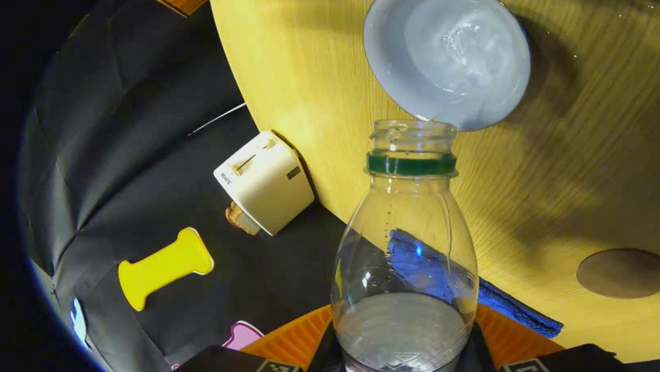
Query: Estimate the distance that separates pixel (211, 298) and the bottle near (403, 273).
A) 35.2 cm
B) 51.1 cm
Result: B
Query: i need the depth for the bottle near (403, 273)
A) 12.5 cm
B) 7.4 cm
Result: B
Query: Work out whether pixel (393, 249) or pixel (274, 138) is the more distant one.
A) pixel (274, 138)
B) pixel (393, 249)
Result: A
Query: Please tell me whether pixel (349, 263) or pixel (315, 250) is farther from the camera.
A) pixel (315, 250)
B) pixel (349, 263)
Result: A
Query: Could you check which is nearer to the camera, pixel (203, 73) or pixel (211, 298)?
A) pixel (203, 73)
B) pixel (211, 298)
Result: B
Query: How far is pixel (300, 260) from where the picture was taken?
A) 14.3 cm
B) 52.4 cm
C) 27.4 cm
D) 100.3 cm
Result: B
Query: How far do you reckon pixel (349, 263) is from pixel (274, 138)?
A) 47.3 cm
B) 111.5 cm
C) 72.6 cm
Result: A
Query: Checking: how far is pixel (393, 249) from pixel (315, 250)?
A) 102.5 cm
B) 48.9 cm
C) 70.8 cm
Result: B
